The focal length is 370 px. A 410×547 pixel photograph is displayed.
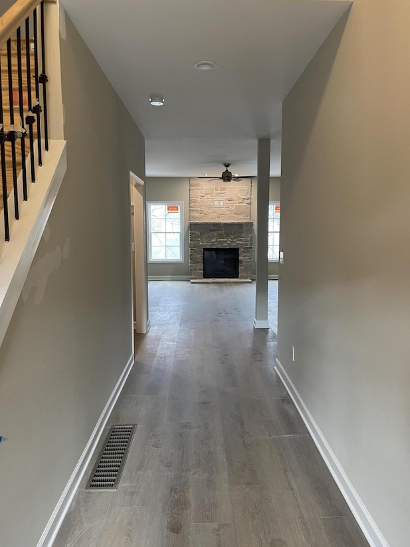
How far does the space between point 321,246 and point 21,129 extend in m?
1.74

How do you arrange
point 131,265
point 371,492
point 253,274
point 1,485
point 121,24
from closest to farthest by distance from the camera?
point 1,485 → point 371,492 → point 121,24 → point 131,265 → point 253,274

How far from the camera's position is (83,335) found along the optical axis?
7.16ft

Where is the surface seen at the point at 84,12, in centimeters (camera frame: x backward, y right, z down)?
(-191, -62, -135)

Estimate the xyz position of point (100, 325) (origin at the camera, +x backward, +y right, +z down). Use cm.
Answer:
(-255, -72, 36)

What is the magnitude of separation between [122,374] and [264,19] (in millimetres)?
2836

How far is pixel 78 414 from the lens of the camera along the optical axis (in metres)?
2.08

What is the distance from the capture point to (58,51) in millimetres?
1809

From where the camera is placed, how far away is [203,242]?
30.4 feet

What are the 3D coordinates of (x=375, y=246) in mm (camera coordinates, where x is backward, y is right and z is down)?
(-1616, 744, -119)

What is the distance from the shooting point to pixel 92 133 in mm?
2338

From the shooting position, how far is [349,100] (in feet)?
6.15

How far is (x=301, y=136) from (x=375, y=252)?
150 cm

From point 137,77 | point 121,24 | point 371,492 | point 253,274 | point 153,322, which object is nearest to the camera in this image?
point 371,492

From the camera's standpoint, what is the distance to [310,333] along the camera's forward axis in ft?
8.43

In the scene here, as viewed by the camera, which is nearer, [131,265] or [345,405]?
[345,405]

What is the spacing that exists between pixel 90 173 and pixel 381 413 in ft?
6.67

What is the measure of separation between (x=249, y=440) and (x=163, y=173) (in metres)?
6.89

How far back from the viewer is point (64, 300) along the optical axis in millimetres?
1873

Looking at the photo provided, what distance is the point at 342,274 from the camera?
1988mm

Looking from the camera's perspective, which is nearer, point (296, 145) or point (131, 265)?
point (296, 145)

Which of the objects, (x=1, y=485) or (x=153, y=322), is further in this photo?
(x=153, y=322)

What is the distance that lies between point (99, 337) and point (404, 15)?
2.34m
